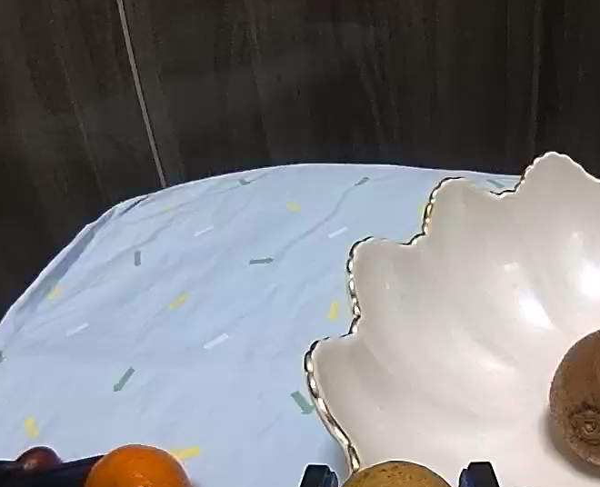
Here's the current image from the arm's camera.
1. Is it more than 9 centimeters from the camera to point 545,459? Answer yes or no.
Yes
2. Let me know the depth of point 406,229. Reply in plain English.
Its depth is about 35.8 centimeters.
3. Which of point 22,80 or point 436,454 is the shorter distance from the camera? Reply in plain English.
Pretty sure it's point 436,454.
4. how far is point 205,281 from point 22,80 in real life
Reply in plain English.
~28.5 centimeters
5. Estimate how far from the lens point 482,129 is. Reply in plain English.
Looks like 63.4 centimeters.
6. How far from the camera would you say point 205,281 is? Reply in plain English.
Somewhere near 34.5 centimeters.
7. What's the camera's distance to point 110,125? Reply in plain English.
Estimated at 50.3 centimeters.
8. Taking depth into account, what's the distance between point 110,125 and point 436,454? Reply in plain English.
Estimated: 43.0 centimeters.
